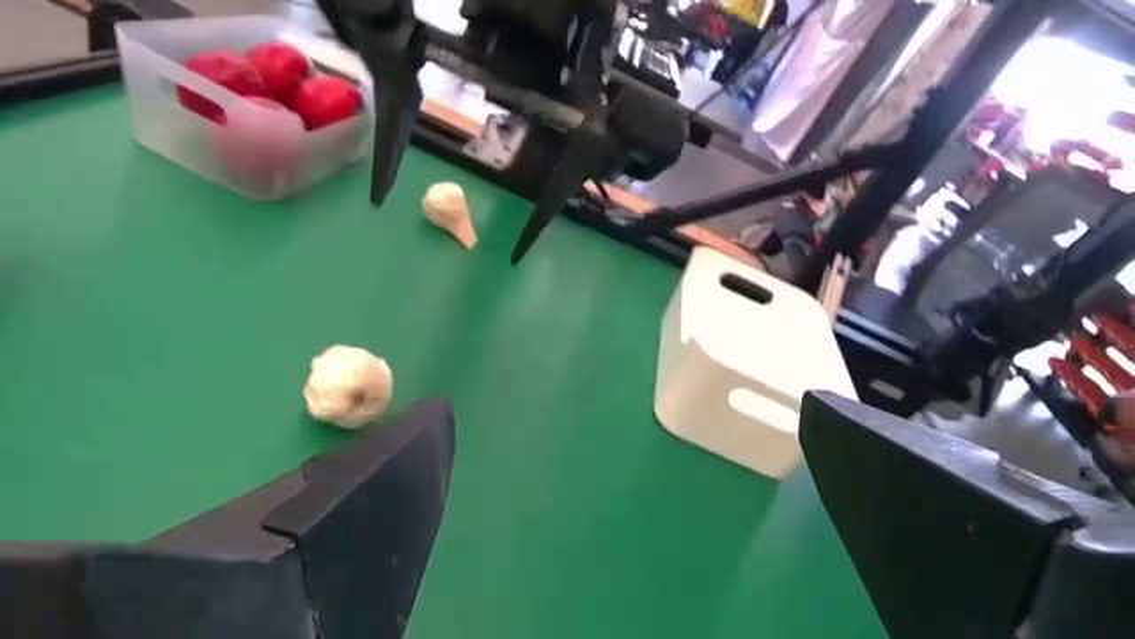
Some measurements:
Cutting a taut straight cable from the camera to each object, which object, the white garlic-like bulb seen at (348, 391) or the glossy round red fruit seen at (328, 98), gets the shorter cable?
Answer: the white garlic-like bulb
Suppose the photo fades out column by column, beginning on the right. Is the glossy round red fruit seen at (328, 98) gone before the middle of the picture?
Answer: no
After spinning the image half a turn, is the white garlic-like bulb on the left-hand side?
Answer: no
